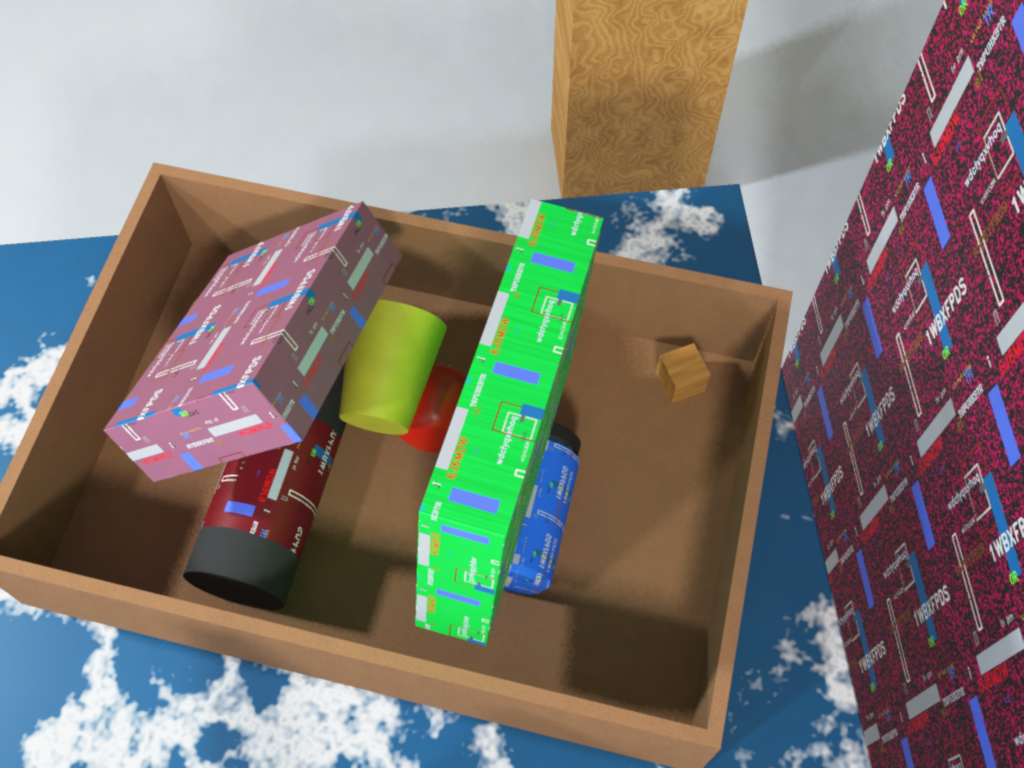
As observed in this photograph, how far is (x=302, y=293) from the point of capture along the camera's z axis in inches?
34.75

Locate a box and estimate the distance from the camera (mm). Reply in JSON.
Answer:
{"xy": [258, 347], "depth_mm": 848}

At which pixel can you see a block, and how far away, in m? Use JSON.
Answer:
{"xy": [682, 373], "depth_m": 1.069}

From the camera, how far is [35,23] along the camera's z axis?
2202 millimetres

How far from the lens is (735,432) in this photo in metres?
1.081

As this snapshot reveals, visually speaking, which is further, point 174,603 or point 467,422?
point 174,603

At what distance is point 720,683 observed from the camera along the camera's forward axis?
86.1 cm

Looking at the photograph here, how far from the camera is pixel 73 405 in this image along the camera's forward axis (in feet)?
3.294

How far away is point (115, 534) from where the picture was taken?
103.9cm

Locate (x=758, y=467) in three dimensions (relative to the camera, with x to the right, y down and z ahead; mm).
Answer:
(201, 68, 939)

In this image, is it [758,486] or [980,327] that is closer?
[758,486]

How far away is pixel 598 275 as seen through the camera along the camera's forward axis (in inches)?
41.16

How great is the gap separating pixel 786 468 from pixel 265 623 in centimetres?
49.1

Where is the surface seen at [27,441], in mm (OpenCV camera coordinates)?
(-400, 47, 952)

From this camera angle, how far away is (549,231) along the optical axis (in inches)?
34.40

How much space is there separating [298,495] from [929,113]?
670 millimetres

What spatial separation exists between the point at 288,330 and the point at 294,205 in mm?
251

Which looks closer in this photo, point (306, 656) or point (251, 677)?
point (306, 656)

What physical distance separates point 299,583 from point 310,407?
23.2 cm
